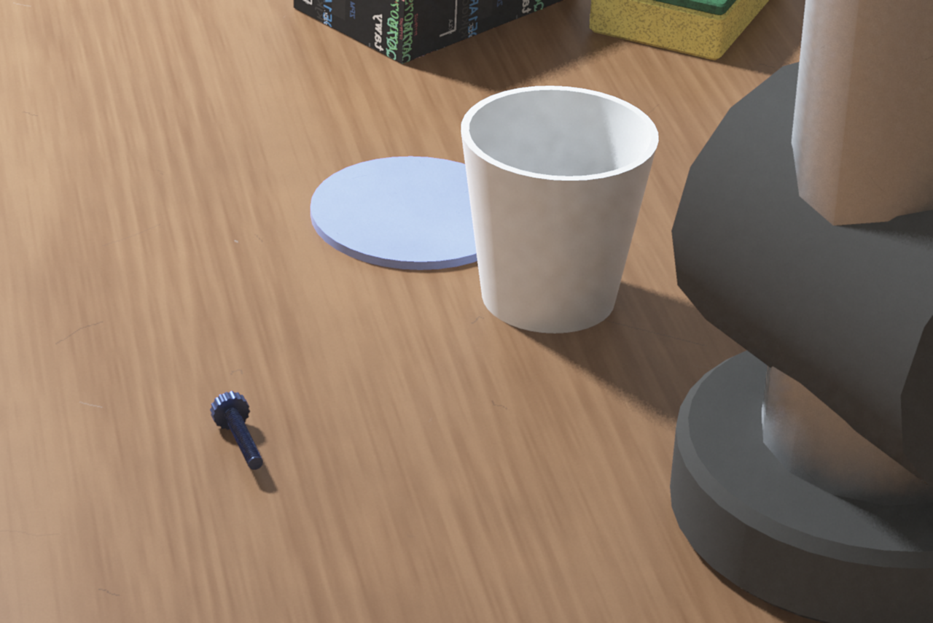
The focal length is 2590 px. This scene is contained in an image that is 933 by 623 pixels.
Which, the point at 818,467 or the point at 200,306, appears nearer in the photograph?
the point at 818,467

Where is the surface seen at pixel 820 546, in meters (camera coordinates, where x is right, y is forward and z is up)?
(0.119, 0.873, -0.079)

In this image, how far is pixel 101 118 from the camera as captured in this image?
1178 mm

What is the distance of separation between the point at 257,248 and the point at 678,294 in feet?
0.582

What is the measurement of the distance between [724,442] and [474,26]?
0.399 m

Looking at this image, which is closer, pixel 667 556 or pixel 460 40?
pixel 667 556

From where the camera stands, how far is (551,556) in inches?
36.08

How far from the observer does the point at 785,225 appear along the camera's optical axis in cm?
85.9

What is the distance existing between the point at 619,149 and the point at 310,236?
14.1cm

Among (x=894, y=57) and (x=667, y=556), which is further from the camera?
(x=667, y=556)

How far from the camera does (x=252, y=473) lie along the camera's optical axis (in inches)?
37.45

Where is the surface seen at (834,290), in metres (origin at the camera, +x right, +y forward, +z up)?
(0.120, 0.841, 0.007)

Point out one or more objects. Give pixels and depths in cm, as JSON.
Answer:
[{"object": "coaster", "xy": [398, 213], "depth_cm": 110.8}]

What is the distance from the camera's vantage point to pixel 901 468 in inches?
34.77

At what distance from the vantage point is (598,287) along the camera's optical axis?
103.2 cm

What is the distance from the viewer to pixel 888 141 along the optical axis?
819 mm

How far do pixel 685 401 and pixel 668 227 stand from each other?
0.184 m

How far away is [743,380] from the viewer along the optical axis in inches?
37.53
